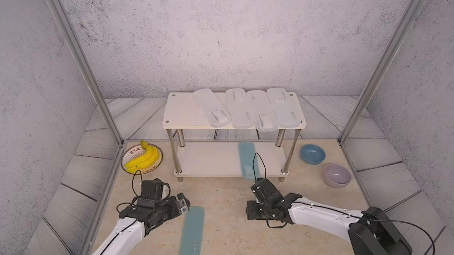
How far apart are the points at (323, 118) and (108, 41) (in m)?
1.01
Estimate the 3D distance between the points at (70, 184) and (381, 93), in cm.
127.7
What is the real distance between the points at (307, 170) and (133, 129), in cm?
89.5
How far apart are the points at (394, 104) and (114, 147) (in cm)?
128.9
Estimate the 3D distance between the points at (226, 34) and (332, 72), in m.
0.48
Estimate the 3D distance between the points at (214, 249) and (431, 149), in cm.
79.6
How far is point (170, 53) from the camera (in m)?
0.94
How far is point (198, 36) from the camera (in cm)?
88.2
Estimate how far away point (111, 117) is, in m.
1.15
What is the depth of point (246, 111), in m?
0.83
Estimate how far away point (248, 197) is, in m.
1.02
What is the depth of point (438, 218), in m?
0.73
